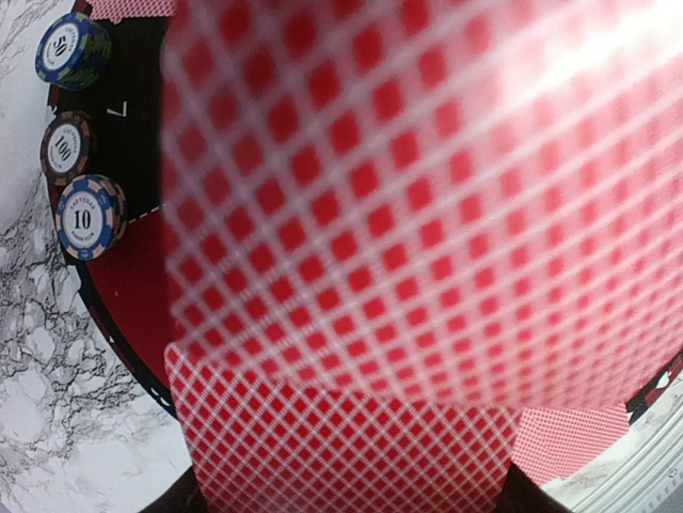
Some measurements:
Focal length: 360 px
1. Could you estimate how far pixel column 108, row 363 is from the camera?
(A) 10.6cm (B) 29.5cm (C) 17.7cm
(C)
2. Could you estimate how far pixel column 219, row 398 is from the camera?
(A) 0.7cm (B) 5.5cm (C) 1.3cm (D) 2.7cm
(B)
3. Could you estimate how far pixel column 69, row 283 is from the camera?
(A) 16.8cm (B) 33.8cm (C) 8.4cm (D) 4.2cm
(A)
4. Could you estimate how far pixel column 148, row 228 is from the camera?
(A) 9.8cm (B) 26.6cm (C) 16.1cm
(C)
